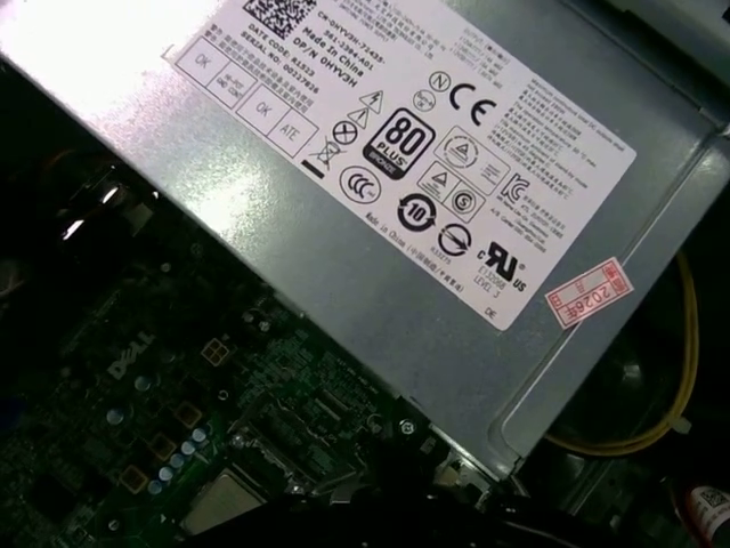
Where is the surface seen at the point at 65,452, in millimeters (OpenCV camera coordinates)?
(-140, 80, 207)

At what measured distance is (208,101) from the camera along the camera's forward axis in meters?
0.082

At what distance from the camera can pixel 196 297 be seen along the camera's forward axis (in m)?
0.218

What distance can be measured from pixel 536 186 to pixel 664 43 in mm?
36

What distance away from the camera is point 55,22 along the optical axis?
0.270 ft

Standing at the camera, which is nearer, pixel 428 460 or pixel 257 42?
pixel 257 42

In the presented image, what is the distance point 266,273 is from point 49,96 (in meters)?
0.052

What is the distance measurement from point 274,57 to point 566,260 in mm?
65

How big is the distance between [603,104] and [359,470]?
7.26 inches

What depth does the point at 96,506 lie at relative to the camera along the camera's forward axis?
0.205 meters

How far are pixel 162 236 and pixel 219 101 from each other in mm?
151

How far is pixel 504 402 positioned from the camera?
0.255ft

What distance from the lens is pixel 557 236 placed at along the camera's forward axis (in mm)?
81

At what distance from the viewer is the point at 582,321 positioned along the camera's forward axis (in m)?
0.080

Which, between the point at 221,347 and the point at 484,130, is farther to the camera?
the point at 221,347

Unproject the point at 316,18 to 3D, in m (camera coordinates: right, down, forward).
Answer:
(-0.009, -0.049, 0.084)

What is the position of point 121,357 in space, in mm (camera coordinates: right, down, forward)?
(-117, 37, 214)

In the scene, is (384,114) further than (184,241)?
No

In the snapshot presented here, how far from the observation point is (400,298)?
79 millimetres

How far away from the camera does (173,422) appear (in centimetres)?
20.8
